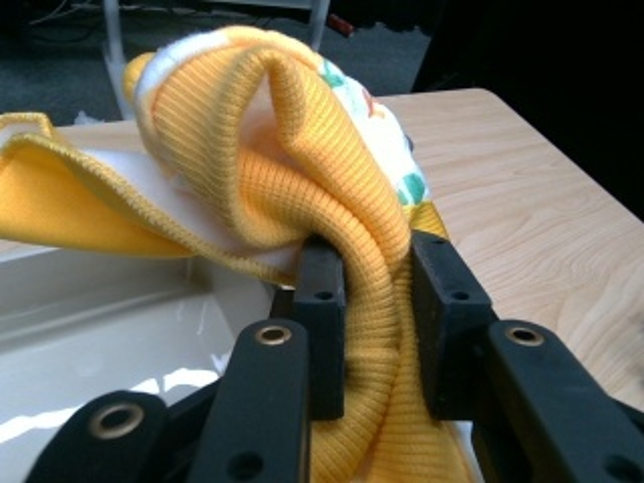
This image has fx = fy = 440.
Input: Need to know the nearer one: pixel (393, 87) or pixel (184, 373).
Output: pixel (184, 373)
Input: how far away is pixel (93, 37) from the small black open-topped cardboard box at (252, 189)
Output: I can't spot any small black open-topped cardboard box.
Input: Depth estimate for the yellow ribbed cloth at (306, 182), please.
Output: 94 millimeters
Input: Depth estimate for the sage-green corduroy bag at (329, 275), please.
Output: I can't see the sage-green corduroy bag here.
